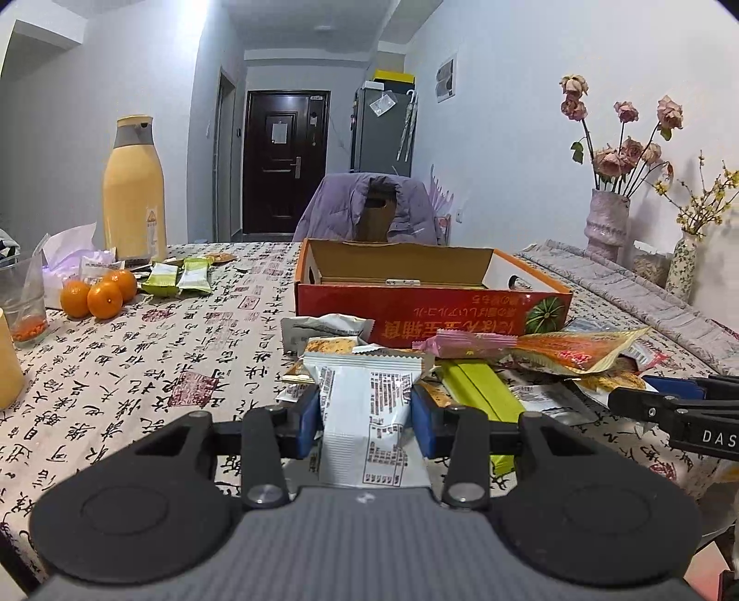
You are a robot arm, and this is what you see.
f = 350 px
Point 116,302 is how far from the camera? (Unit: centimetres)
37.8 cm.
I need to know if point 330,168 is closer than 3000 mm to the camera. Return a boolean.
false
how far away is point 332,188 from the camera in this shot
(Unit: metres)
The depth is 1.373 m.
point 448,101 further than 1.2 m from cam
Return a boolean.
true
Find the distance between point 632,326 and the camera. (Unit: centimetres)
The camera is 47.8 cm from point 632,326.
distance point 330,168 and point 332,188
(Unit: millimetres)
I'd say 3675 mm.
